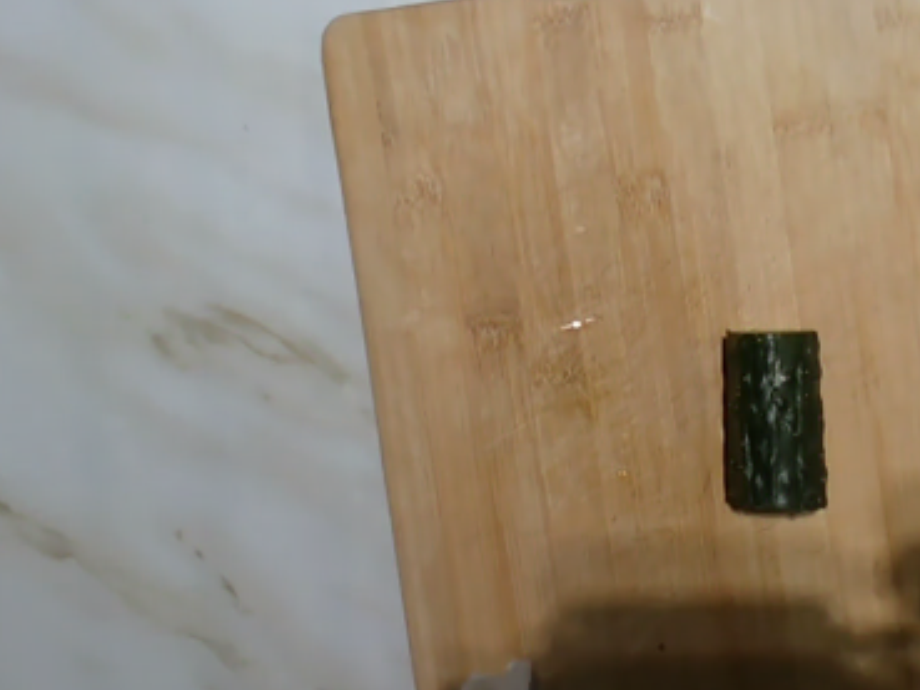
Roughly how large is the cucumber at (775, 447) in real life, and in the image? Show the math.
Physical size: about 6.0 cm
Edge pixels: (775, 332), (775, 511)
Apparent size = 511 - 332 = 179 px
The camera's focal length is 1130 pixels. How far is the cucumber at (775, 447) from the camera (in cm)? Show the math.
Depth = focal length * physical size / apparent size = 1130 * 6.0 / 179 = 37.9 cm
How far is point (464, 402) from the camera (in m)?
0.411
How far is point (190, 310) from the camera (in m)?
0.429
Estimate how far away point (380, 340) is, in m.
0.410
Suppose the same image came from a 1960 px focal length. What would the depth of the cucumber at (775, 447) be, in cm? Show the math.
Depth = focal length * physical size / apparent size = 1960 * 6.0 / 179 = 65.7 cm
